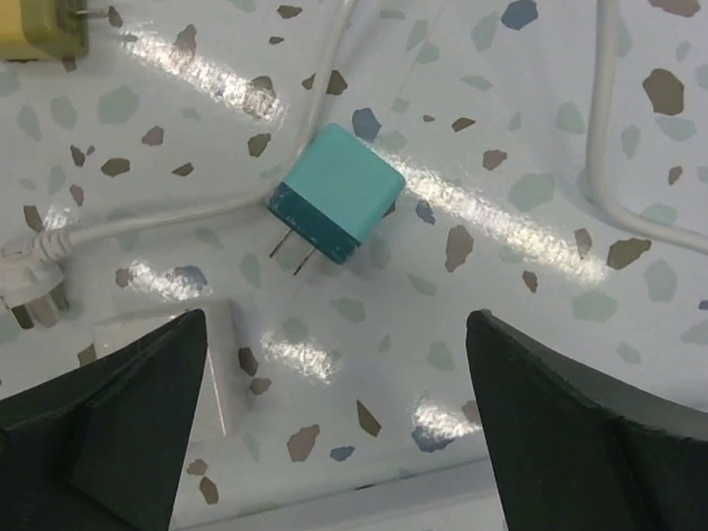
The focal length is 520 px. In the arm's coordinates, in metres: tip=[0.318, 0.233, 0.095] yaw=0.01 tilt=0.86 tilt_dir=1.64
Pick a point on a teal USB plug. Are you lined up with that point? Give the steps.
Teal USB plug: pixel (339, 188)
Where the gripper would land if it went straight down: (349, 298)
Gap right in the picture ≈ -0.003 m
Gap up in the picture ≈ 0.046 m
Picture right, in the arm's axes = (cos(yaw), sin(yaw)) = (cos(0.01), sin(0.01)) = (1.000, 0.010)
Picture up, in the arm's axes = (-sin(yaw), cos(yaw)) = (-0.010, 1.000)
Move = gap right × picture right + gap up × picture up = -0.003 × (1.000, 0.010) + 0.046 × (-0.010, 1.000) = (-0.003, 0.046) m
Goal = tip + move = (0.318, 0.233) + (-0.003, 0.046) = (0.315, 0.279) m
Length of the move = √((-0.003)² + 0.046²) = 0.046 m
Lined up (within 0.02 m)? 0.046 ≥ 0.02, so no
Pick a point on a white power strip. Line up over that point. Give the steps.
White power strip: pixel (438, 518)
Where the gripper would land if it went straight down: (349, 298)
Gap right in the picture ≈ 0.038 m
Gap up in the picture ≈ -0.087 m
Picture right, in the arm's axes = (cos(yaw), sin(yaw)) = (cos(0.01), sin(0.01)) = (1.000, 0.010)
Picture up, in the arm's axes = (-sin(yaw), cos(yaw)) = (-0.010, 1.000)
Move = gap right × picture right + gap up × picture up = 0.038 × (1.000, 0.010) + (-0.087) × (-0.010, 1.000) = (0.039, -0.087) m
Goal = tip + move = (0.318, 0.233) + (0.039, -0.087) = (0.357, 0.146) m
Length of the move = √(0.039² + (-0.087)²) = 0.095 m
Lined up already (within 0.02 m)? 0.095 ≥ 0.02, so no
